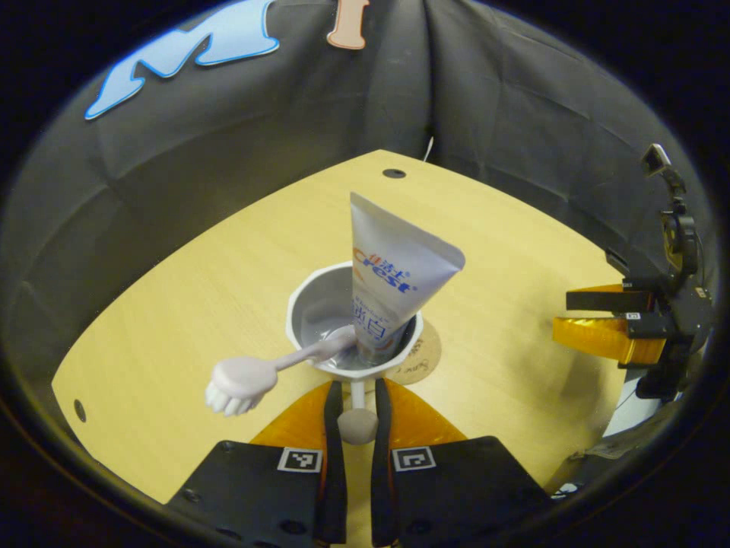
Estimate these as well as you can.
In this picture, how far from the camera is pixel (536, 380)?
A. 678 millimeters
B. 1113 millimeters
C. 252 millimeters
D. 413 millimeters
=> C
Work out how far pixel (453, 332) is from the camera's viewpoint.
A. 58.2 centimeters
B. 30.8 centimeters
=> B
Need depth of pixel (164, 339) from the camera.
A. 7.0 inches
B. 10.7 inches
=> B
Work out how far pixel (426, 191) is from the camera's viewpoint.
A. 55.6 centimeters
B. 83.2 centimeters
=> A
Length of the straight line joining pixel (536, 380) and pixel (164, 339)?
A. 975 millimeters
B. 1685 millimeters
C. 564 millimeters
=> C
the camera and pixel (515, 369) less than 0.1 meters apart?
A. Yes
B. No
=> B
